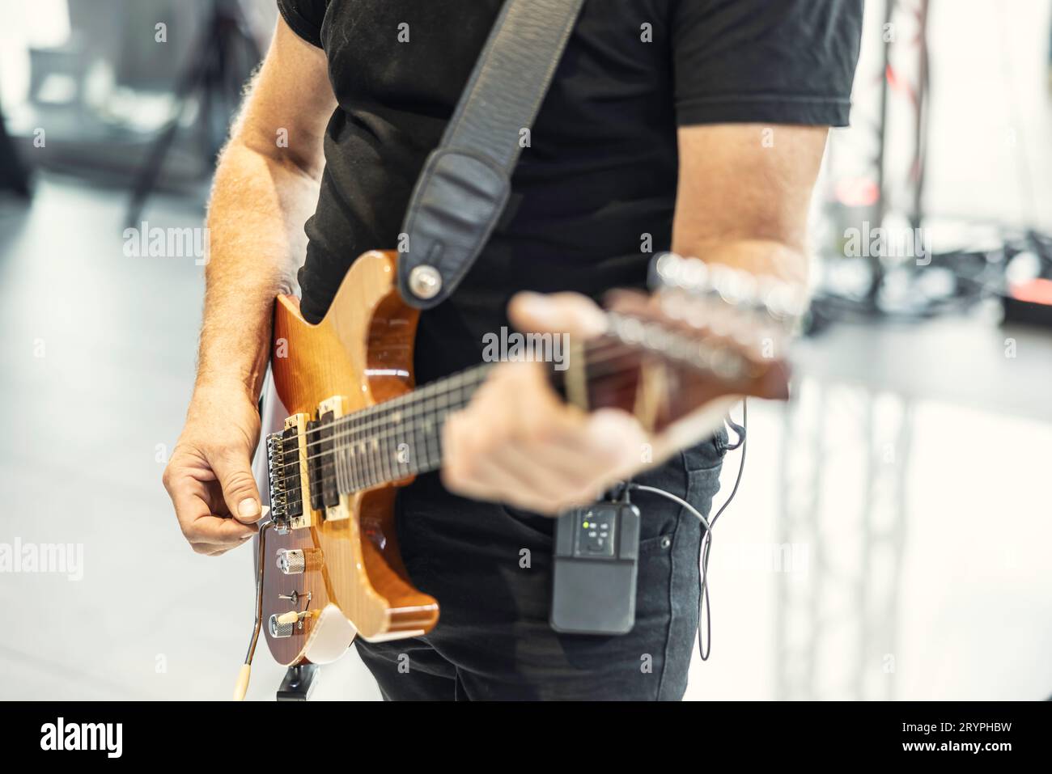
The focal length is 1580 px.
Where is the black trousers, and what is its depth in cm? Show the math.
Position in the image: (516, 598)
Edges: (356, 641), (697, 566)
Apparent size = sqrt((697 - 356)^2 + (641 - 566)^2) = 349 px
Physical size: about 34.9 cm
Distance from the camera = focal length * physical size / apparent size = 1580 * 34.9 / 349 = 158.0 cm
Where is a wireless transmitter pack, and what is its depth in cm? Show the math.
Position in the image: (595, 569)
Edges: (587, 633), (605, 501)
Apparent size = sqrt((605 - 587)^2 + (633 - 501)^2) = 133 px
Physical size: about 12.8 cm
Distance from the camera = focal length * physical size / apparent size = 1580 * 12.8 / 133 = 152.1 cm
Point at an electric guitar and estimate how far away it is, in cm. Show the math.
Position in the image: (400, 428)
Edges: (261, 529), (774, 285)
Apparent size = sqrt((774 - 261)^2 + (529 - 285)^2) = 568 px
Physical size: about 55.4 cm
Distance from the camera = focal length * physical size / apparent size = 1580 * 55.4 / 568 = 154.1 cm
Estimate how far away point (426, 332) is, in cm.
157.5
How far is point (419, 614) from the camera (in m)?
1.508
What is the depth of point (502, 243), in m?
1.514
